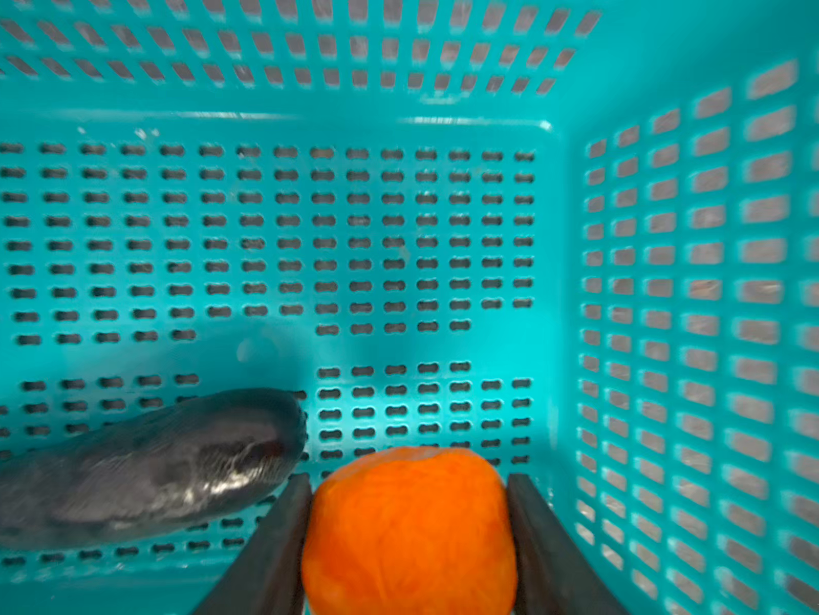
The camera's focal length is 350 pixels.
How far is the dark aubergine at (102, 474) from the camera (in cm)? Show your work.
Real size ~ 3.8 cm
Edges: (90, 432), (122, 540)
Size in the image = sqrt((122 - 90)**2 + (540 - 432)**2) = 113 px
Distance from the camera = focal length * real size / size in the image = 350 * 3.8 / 113 = 11.8 cm
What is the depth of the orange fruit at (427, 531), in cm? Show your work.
Real size ~ 4.7 cm
Edges: (307, 531), (511, 531)
Size in the image = 511 - 307 = 204 px
Distance from the camera = focal length * real size / size in the image = 350 * 4.7 / 204 = 8.1 cm
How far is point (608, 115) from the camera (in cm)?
13.2
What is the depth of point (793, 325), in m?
0.09
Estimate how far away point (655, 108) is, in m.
0.12
